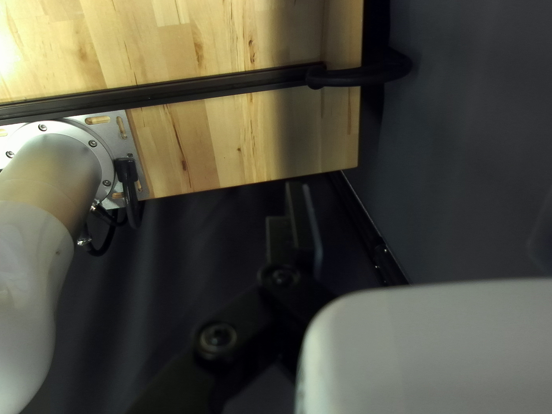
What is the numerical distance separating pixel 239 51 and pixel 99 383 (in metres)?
0.49

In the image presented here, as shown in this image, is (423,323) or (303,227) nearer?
(423,323)

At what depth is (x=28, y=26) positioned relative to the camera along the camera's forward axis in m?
0.41

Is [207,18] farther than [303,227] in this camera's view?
Yes

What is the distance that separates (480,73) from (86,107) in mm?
414

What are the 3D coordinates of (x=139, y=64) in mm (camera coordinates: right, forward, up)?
(-152, 444, 159)

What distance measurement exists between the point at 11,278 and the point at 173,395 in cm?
26.5

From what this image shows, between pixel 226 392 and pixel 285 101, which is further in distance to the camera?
pixel 285 101

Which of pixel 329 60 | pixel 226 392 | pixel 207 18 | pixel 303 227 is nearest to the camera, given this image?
pixel 226 392

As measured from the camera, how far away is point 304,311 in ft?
0.30

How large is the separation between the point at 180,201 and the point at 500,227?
60.5 centimetres

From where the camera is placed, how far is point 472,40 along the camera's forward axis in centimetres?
39.9

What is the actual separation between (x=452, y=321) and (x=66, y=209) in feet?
1.23

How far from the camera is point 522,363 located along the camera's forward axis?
0.215 ft

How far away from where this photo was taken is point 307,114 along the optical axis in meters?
0.51

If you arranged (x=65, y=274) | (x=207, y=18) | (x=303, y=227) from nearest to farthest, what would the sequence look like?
(x=303, y=227), (x=65, y=274), (x=207, y=18)

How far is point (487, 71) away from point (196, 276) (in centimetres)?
52.0

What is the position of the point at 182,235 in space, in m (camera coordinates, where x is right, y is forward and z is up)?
(-0.180, 0.771, -0.055)

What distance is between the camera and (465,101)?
42.7 centimetres

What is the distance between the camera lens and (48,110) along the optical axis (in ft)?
1.47

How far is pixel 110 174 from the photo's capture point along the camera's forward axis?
502 mm

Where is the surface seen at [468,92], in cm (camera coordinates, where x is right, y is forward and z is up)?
(19.3, 41.8, 11.5)

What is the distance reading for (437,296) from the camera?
0.08m
